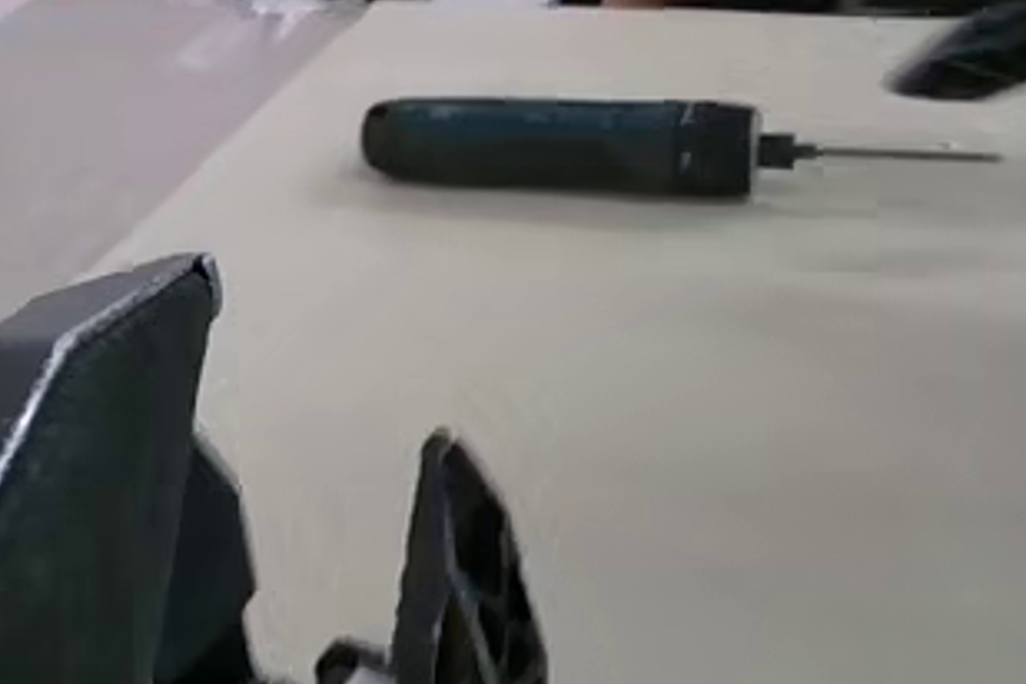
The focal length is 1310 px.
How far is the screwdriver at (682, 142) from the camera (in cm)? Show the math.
Actual size ≈ 4.0 cm
Opposite edges: (682, 101), (682, 194)
Size in pixels = 194 - 101 = 93 px
Depth = focal length · actual size / size in pixels = 1310 · 4.0 / 93 = 56.3 cm
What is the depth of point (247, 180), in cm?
59.1
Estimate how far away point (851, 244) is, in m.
0.511
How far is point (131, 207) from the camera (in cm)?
57.2
